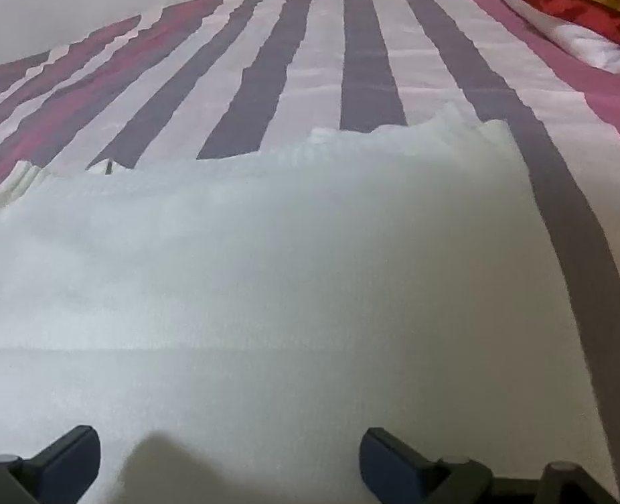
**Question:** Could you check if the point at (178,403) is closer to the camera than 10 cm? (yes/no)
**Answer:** no

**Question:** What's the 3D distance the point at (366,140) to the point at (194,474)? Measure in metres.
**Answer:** about 0.234 m

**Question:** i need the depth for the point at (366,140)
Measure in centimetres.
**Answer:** about 31.9 cm

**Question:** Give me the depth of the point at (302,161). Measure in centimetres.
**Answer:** about 31.2 cm

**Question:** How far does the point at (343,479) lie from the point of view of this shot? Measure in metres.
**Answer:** about 0.151 m

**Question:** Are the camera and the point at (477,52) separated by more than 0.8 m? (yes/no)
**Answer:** no

